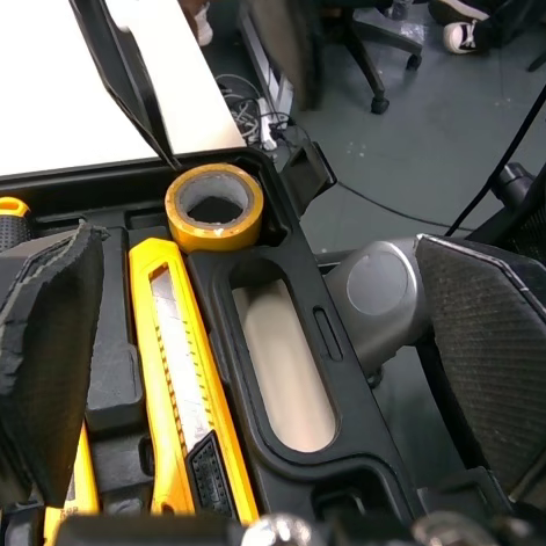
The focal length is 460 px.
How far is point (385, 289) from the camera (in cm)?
39.5
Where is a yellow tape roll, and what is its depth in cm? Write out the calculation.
Location: (215, 199)
Opposite edges: (166, 209), (262, 206)
Size in pixels = √((262 - 166)² + (209 - 206)²) = 96 px
True size ≈ 4.8 cm
Distance = focal length · true size / size in pixels = 460 · 4.8 / 96 = 23.0 cm
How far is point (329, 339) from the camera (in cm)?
20.1
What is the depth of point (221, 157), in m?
0.259
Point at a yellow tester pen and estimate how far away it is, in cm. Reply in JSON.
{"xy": [199, 464], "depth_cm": 16.9}
